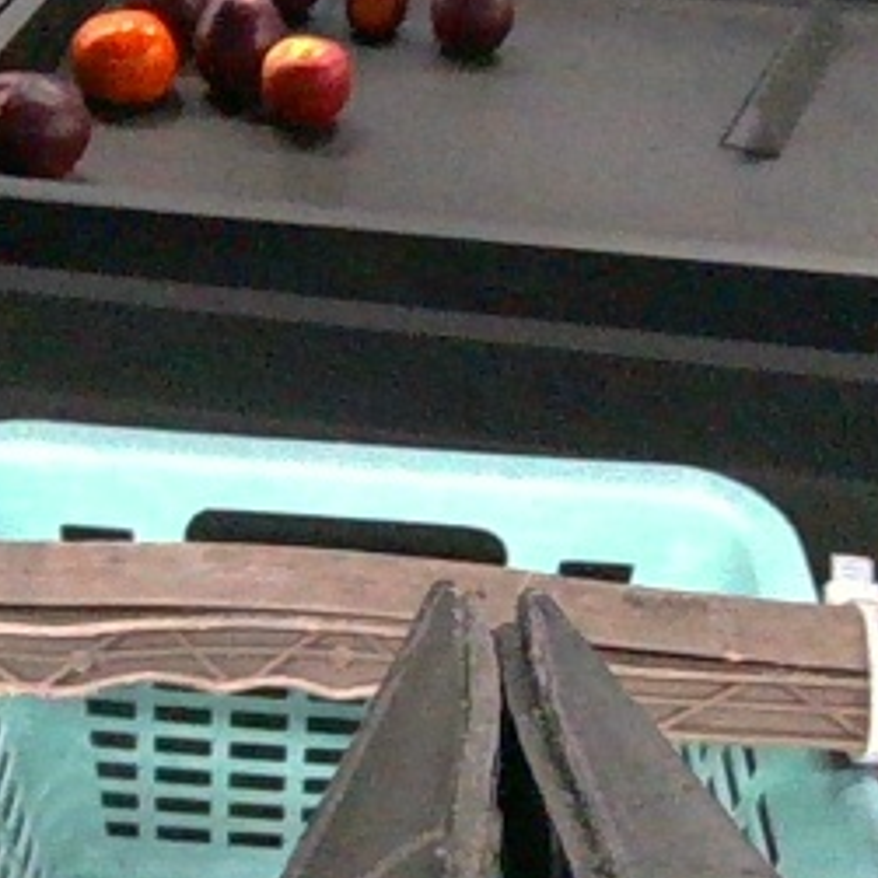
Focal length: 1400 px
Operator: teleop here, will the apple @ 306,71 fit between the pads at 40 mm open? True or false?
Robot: false
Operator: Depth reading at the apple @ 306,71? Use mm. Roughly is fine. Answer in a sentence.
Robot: The apple @ 306,71 appears at a camera distance of 1158 mm.
